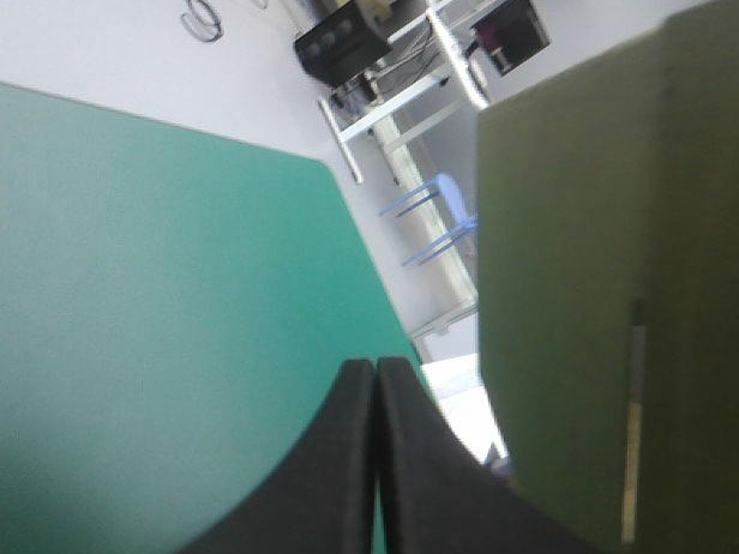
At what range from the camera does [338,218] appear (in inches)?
34.73

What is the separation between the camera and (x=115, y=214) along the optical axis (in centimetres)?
48.4

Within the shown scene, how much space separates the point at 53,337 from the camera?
38.1 centimetres

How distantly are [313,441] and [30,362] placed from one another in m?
0.336

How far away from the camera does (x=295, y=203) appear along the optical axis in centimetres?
77.7

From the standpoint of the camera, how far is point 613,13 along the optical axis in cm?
407.5

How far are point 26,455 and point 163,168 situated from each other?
0.310m

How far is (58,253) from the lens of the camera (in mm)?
415

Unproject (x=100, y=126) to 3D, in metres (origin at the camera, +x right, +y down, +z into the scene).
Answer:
(-0.236, -0.132, 0.517)

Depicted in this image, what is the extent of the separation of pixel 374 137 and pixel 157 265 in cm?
471.9

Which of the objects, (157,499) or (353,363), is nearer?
(353,363)

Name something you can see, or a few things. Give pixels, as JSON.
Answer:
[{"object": "board", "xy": [590, 288]}]

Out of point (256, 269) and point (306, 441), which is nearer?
point (306, 441)

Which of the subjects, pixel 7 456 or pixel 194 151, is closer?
pixel 7 456

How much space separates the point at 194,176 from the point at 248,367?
0.209 metres

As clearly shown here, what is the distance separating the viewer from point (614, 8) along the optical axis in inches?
160.33

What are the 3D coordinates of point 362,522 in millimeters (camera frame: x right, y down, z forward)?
(-1, 28, 69)

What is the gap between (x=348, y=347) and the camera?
72.1 cm
